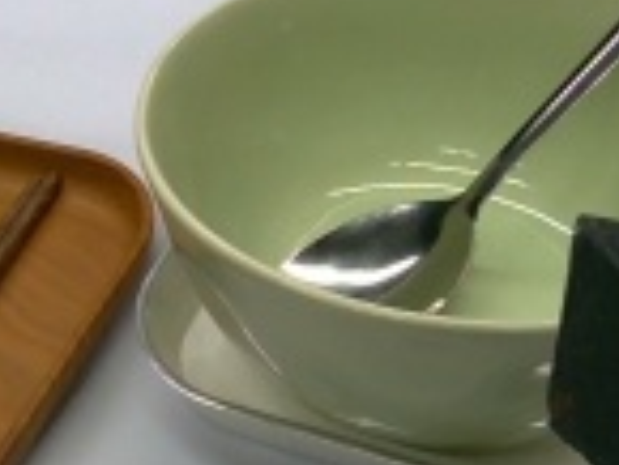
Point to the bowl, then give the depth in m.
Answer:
[471, 130], 0.239 m

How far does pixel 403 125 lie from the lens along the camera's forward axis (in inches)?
9.44

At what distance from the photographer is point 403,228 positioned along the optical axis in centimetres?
20.3

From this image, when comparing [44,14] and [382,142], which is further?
[44,14]

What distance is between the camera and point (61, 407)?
0.683ft

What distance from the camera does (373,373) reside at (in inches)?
6.13

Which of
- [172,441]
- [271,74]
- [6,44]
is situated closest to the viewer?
[172,441]

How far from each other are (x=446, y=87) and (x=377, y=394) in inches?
3.94

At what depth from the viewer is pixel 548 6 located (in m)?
0.22

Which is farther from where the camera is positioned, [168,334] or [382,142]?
[382,142]

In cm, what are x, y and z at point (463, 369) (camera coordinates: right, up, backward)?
(2.3, -2.1, -14.9)

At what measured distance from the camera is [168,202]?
160mm

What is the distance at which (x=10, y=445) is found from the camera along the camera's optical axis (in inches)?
7.30

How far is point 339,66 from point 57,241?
0.288 feet

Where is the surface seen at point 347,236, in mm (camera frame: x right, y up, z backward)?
(8, -1, -207)

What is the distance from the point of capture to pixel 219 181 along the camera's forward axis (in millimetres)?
211

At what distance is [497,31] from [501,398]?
104 millimetres
